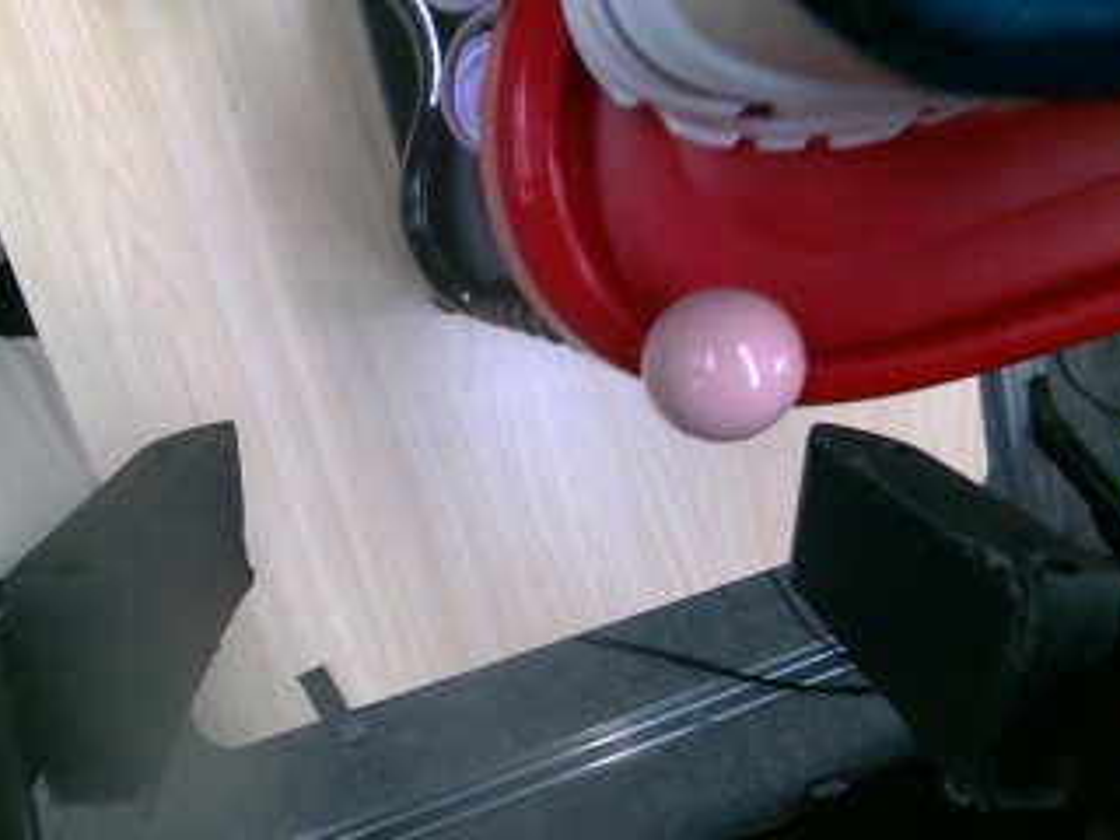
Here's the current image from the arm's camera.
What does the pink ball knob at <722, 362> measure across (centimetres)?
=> 3.0 centimetres
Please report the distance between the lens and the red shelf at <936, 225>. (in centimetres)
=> 16.1 centimetres
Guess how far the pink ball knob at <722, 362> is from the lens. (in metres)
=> 0.146 metres
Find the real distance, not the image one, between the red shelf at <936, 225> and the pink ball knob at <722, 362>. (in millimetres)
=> 61 millimetres
